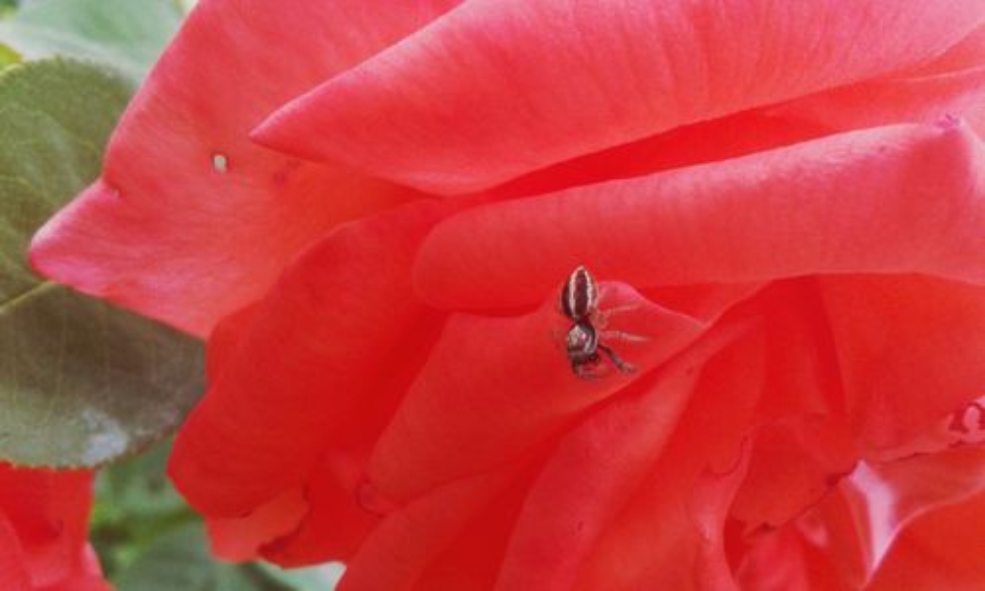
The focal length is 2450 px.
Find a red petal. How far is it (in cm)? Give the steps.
Location: (505, 389)
Edge pixels: (371, 463), (666, 310)
Size in the image = √((666 − 371)² + (463 − 310)²) = 332 px
Real size ≈ 2.4 cm
Distance from the camera = focal length × real size / size in the image = 2450 × 2.4 / 332 = 17.7 cm
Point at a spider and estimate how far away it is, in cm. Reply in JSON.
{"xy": [586, 326], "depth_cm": 16.5}
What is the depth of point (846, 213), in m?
0.162
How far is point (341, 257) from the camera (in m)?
0.177
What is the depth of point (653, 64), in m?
0.164
